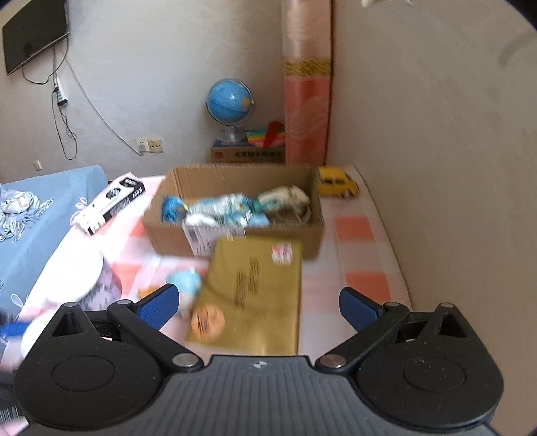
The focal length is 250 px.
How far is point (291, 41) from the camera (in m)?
0.588
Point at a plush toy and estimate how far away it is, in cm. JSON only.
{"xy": [186, 282], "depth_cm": 25.4}
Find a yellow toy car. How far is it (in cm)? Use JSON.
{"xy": [337, 183], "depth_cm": 41.3}
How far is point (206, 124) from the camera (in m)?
1.198
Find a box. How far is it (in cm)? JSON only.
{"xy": [168, 231], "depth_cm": 29.8}
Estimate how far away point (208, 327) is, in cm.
19.8
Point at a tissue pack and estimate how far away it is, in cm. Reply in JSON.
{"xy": [255, 288], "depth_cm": 22.4}
